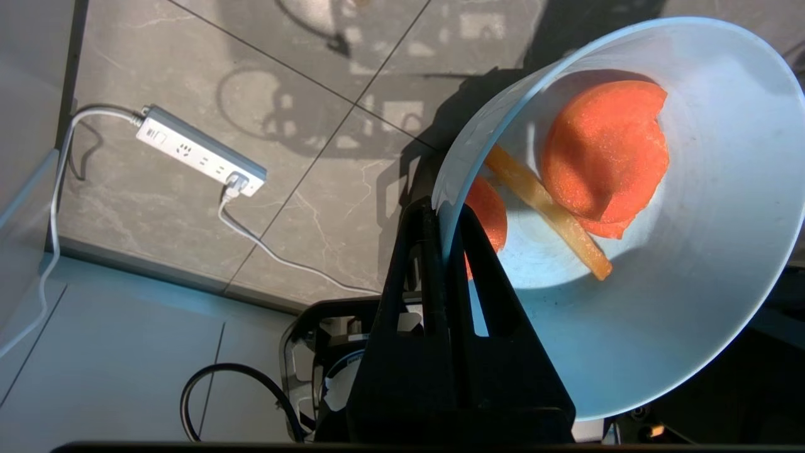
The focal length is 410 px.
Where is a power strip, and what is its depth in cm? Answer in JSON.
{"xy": [166, 133], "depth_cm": 66.8}
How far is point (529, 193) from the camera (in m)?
0.139
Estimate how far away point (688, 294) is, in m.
0.144
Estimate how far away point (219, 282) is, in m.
1.049
